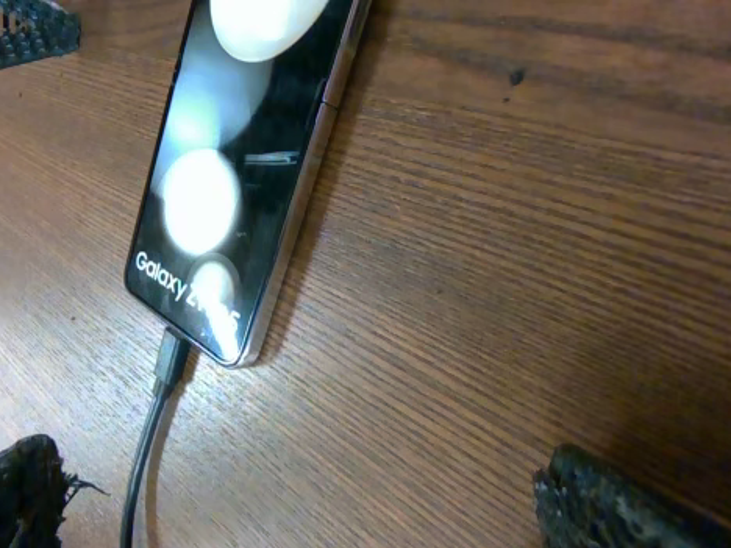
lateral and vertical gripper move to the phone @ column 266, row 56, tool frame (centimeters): left by 1.3, up by 6.9
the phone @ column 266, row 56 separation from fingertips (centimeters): 11.7
